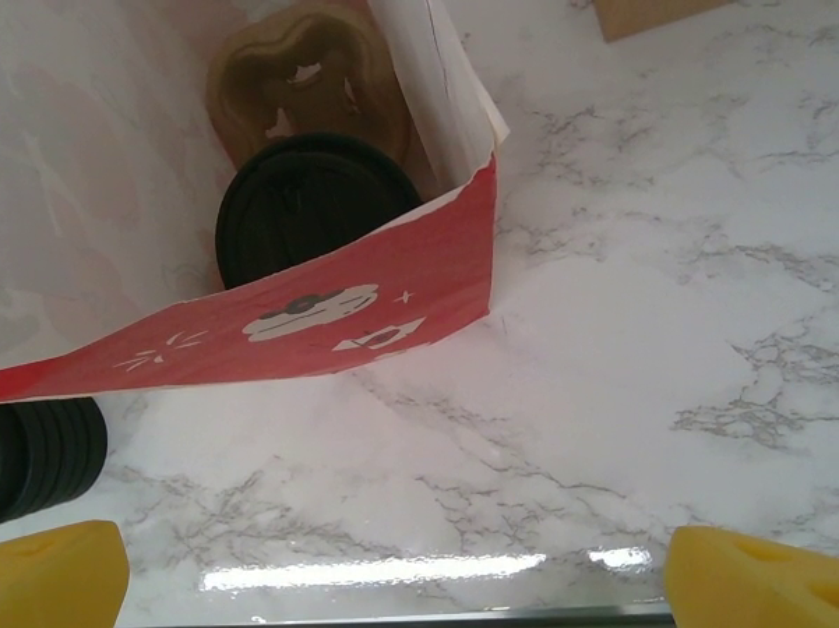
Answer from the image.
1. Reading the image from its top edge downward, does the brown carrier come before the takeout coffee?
yes
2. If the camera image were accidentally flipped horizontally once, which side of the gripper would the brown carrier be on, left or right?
right
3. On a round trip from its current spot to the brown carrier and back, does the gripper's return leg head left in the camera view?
no
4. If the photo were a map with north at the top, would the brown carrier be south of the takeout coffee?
no
